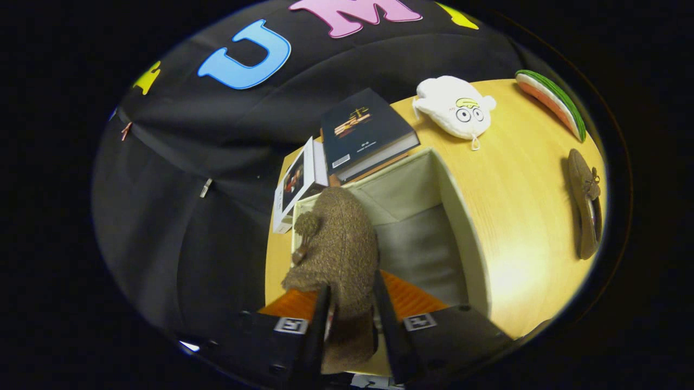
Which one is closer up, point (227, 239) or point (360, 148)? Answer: Point (360, 148).
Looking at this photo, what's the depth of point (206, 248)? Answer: Around 62.0 cm.
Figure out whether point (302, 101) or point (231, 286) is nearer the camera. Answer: Point (302, 101).
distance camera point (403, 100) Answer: Around 49.0 cm.
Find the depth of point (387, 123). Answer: Around 28.9 cm.
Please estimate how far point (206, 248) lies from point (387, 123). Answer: Around 93.7 cm.
